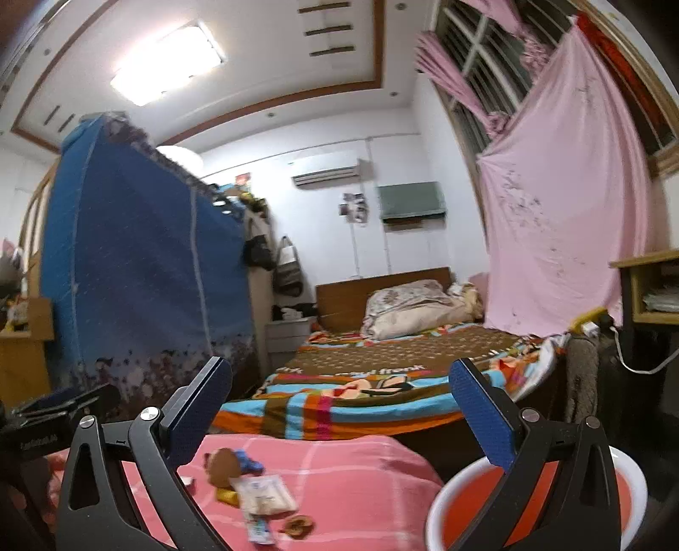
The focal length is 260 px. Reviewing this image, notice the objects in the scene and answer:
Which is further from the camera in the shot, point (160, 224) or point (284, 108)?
point (284, 108)

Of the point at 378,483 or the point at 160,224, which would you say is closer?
the point at 378,483

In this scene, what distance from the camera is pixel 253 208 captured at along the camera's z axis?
2703mm

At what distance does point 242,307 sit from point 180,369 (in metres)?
0.850

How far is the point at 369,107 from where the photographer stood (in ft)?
9.394

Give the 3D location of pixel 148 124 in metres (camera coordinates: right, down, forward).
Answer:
(-2.551, -2.154, 2.354)

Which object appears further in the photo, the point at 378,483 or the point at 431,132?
the point at 431,132

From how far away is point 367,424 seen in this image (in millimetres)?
625

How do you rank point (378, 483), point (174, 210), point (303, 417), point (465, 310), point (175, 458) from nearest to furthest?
1. point (175, 458)
2. point (378, 483)
3. point (303, 417)
4. point (174, 210)
5. point (465, 310)

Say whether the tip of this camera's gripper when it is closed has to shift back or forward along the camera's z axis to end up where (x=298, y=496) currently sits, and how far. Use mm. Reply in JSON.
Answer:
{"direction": "forward", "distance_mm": 80}

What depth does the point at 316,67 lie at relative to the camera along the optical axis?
2199 millimetres

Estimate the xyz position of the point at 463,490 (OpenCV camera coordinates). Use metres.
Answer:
(0.158, 0.258, 0.218)

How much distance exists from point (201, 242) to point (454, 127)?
2167 millimetres

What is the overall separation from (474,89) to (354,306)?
228.0cm

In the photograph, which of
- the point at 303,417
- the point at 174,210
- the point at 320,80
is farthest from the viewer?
the point at 320,80

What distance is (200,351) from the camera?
122.0cm

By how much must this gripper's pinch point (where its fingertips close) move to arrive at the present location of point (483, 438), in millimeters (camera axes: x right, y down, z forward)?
(52, 19, -59)

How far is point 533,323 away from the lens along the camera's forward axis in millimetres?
1121

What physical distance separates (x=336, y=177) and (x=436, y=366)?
2.456 m

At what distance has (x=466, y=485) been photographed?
0.224 meters

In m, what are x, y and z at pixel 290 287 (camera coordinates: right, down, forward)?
(-0.497, 0.051, 2.766)

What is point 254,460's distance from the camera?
0.285 m

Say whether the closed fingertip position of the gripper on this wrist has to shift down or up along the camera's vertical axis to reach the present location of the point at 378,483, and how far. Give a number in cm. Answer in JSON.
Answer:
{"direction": "down", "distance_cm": 18.2}

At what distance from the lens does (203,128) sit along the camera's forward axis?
272.7 cm

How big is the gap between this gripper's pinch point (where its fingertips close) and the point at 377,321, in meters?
2.039

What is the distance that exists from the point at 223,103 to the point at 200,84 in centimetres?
44.6

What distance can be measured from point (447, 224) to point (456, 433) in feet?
8.002
